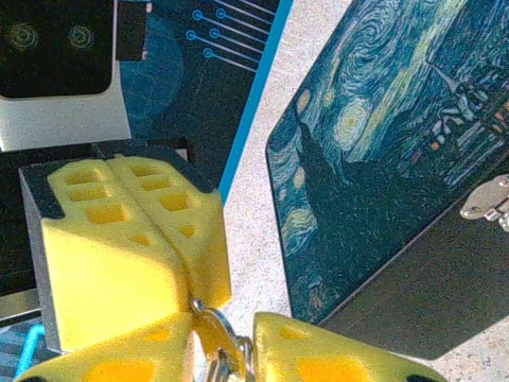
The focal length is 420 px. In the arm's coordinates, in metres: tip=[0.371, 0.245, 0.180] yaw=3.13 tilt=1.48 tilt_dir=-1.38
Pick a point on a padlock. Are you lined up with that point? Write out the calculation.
Padlock: at (232, 364)
Where the gripper would land if lowered vertically: (223, 332)
Gap right in the picture ≈ 0.003 m
Gap up in the picture ≈ -0.009 m
Picture right, in the arm's axes = (cos(yaw), sin(yaw)) = (cos(3.13), sin(3.13)) = (-1.000, 0.012)
Picture up, in the arm's axes = (-sin(yaw), cos(yaw)) = (-0.012, -1.000)
Move = gap right × picture right + gap up × picture up = 0.003 × (-1.000, 0.012) + (-0.009) × (-0.012, -1.000) = (-0.003, 0.009) m
Target = tip + move = (0.371, 0.245) + (-0.003, 0.009) = (0.368, 0.254) m
Length of the move = √((-0.003)² + 0.009²) = 0.009 m
Lined up (within 0.02 m)? 0.009 < 0.02, so yes
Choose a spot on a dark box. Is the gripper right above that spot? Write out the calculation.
Dark box: at (407, 100)
Where the gripper would land if lowered vertically: (223, 332)
Gap right in the picture ≈ 0.030 m
Gap up in the picture ≈ 0.120 m
Picture right, in the arm's axes = (cos(yaw), sin(yaw)) = (cos(3.13), sin(3.13)) = (-1.000, 0.012)
Picture up, in the arm's axes = (-sin(yaw), cos(yaw)) = (-0.012, -1.000)
Move = gap right × picture right + gap up × picture up = 0.030 × (-1.000, 0.012) + 0.120 × (-0.012, -1.000) = (-0.031, -0.120) m
Target = tip + move = (0.371, 0.245) + (-0.031, -0.120) = (0.340, 0.125) m
Length of the move = √((-0.031)² + (-0.120)²) = 0.124 m
Lined up (within 0.02 m)? 0.124 ≥ 0.02, so no
